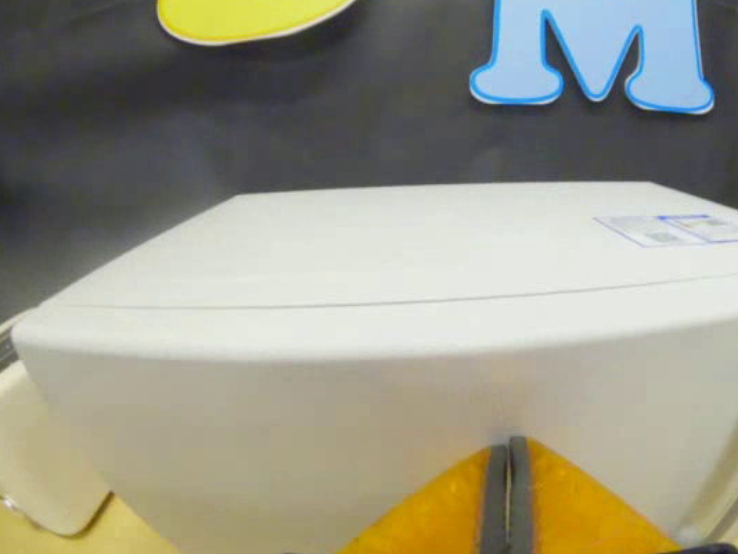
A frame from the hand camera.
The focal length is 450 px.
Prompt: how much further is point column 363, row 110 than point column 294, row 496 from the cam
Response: 319 millimeters.

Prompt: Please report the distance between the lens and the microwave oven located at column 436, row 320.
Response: 134 millimeters.

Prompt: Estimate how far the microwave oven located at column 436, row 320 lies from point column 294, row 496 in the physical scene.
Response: 102 millimeters.

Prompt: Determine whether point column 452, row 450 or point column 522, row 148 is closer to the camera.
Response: Point column 452, row 450.

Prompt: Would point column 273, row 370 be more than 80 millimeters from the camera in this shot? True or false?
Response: True.

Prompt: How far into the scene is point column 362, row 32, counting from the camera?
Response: 449 millimeters.

